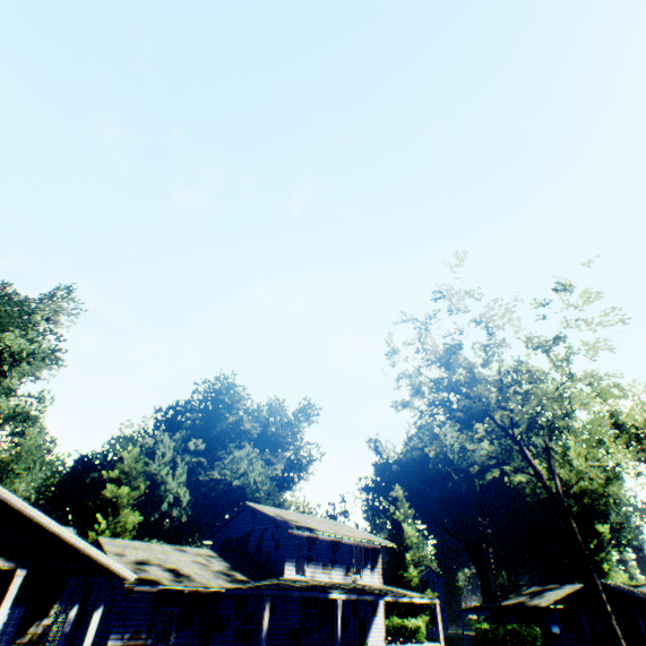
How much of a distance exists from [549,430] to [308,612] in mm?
21236

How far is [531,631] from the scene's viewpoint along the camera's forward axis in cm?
3551

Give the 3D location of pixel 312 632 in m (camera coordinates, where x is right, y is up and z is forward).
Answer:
(-0.62, -20.60, 24.75)

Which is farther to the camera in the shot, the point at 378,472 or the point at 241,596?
the point at 378,472

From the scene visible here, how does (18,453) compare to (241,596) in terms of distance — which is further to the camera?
(18,453)

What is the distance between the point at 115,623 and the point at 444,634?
71939 mm

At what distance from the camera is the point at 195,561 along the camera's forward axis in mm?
23433

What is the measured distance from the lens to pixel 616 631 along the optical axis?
1827cm

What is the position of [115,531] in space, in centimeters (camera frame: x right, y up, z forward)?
(-1769, -1786, 3217)

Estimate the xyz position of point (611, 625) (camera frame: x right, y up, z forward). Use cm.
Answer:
(1468, -1534, 1847)

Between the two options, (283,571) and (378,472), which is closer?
(283,571)

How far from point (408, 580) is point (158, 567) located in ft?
137

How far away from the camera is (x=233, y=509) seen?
146ft

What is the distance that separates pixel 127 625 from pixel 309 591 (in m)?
8.86

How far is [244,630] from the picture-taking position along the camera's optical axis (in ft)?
72.0

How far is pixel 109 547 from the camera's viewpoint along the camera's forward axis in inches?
853

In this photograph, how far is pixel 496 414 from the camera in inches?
1095

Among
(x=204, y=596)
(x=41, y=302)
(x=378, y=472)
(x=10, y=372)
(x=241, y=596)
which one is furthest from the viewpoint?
(x=378, y=472)

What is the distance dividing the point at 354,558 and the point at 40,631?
2454 cm

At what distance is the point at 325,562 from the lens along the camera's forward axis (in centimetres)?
2718

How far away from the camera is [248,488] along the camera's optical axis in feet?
132

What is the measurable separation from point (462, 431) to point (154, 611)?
2307cm

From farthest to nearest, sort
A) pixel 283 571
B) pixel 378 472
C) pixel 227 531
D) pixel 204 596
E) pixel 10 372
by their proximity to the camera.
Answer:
pixel 378 472 > pixel 10 372 > pixel 227 531 > pixel 283 571 > pixel 204 596
